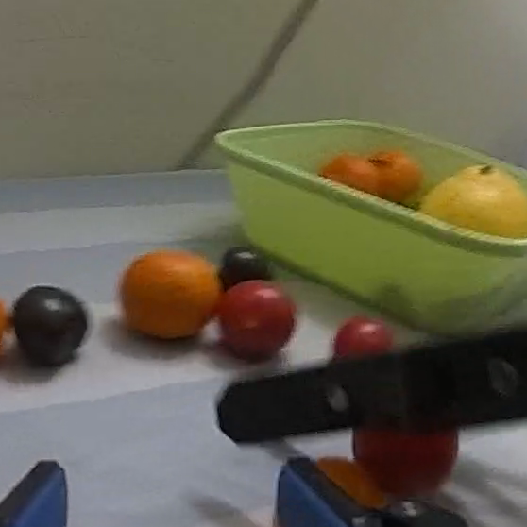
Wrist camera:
Operator: Putting the red fruit at 258,314 and the orange fruit at 168,289 in a lunchbox without changing their sideways order in the image, on which side does the orange fruit at 168,289 end up: right or left?
Robot: Left.
Operator: In a mirrored, selfie-style preview of this shot, which way from the orange fruit at 168,289 is the red fruit at 258,314: left or right?
Robot: Left.
